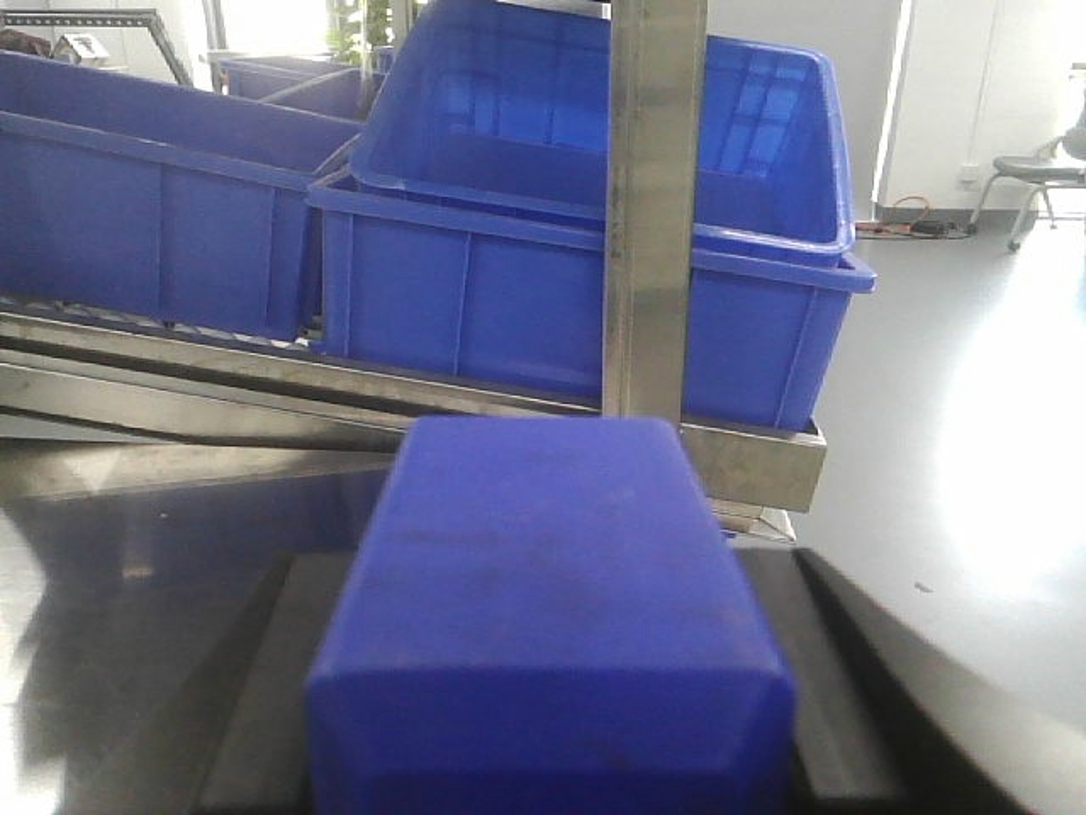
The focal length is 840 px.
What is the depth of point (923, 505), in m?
2.126
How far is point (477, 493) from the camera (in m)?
0.097
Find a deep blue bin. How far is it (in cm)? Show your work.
Position in the image: (548, 644)
Endpoints: (335, 616), (762, 616)
Apparent size = 762 − 335 = 427 px
Physical size ≈ 3.9 cm
Depth = focal length × physical size ÷ apparent size = 840 × 3.9 ÷ 427 = 7.7 cm
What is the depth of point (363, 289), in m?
0.730
